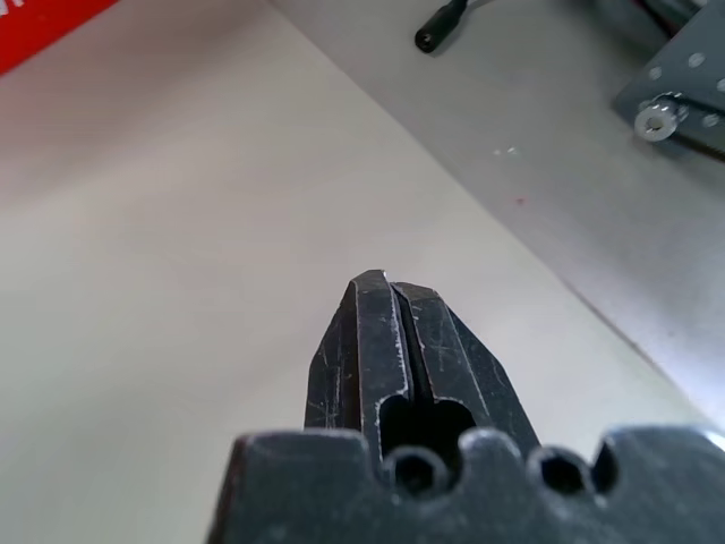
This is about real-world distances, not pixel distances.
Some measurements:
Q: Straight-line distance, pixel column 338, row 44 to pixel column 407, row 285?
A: 14.1 cm.
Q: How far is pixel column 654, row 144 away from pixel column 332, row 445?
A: 22.4 cm.
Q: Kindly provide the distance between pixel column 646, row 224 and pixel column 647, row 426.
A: 8.6 cm.
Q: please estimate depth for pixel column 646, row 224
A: 18.0 cm.
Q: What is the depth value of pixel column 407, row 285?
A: 8.6 cm.
